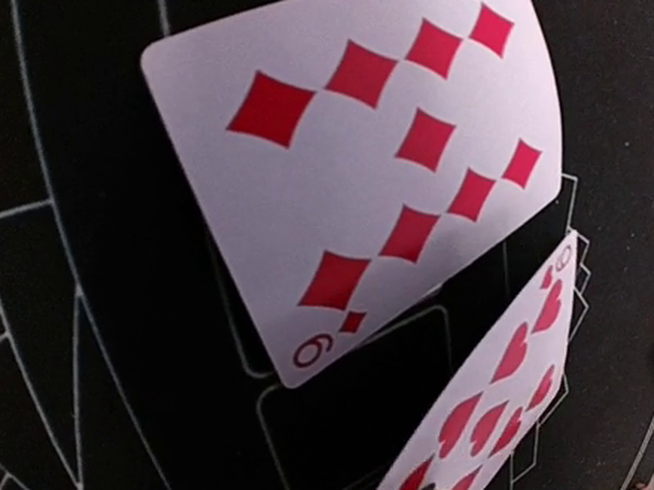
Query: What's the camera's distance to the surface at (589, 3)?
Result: 4.5 inches
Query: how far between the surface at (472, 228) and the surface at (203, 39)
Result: 2.6 inches
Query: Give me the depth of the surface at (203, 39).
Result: 2.7 inches
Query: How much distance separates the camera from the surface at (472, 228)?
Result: 4.1 inches
